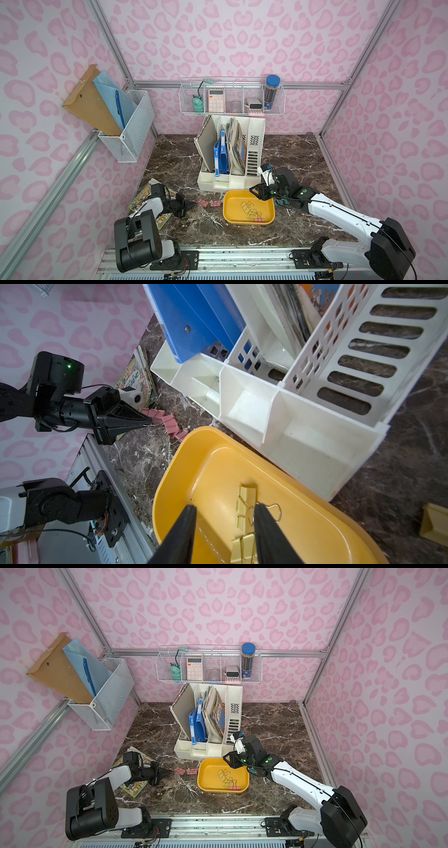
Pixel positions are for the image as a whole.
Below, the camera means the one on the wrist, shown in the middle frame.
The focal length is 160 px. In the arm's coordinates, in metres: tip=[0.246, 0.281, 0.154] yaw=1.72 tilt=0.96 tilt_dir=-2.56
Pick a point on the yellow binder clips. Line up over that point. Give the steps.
Yellow binder clips: at (244, 497)
Going straight down, the gripper lands at: (277, 502)
Offset right in the picture ≈ -0.041 m
Offset up in the picture ≈ 0.006 m
Picture right, in the arm's axes = (cos(yaw), sin(yaw)) = (cos(1.72), sin(1.72)) = (-0.149, 0.989)
Picture up, in the arm's axes = (-sin(yaw), cos(yaw)) = (-0.989, -0.149)
Move = offset right × picture right + offset up × picture up = -0.041 × (-0.149, 0.989) + 0.006 × (-0.989, -0.149) = (0.000, -0.041) m
Target = tip + move = (0.246, 0.281) + (0.000, -0.041) = (0.246, 0.240) m
Distance to move = √(0.000² + (-0.041)²) = 0.041 m
Lined up to begin with (within 0.02 m)? 0.041 ≥ 0.02, so no
